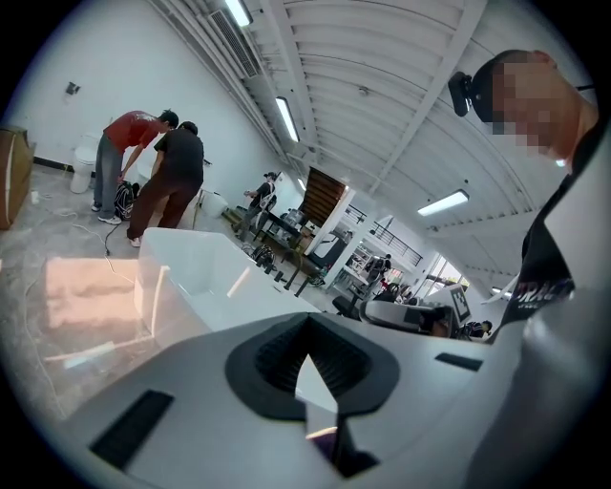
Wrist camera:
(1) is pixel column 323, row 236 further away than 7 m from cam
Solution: Nope
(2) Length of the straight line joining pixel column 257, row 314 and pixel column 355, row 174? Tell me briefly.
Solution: I'd say 3.60 m.
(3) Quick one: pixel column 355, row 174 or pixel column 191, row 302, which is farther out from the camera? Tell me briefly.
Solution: I think pixel column 355, row 174.
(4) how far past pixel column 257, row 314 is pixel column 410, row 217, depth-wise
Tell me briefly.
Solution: 2.17 m.
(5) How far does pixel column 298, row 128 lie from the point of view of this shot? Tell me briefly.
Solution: Estimated at 2.69 m.
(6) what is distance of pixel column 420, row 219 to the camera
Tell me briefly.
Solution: Roughly 2.95 m.
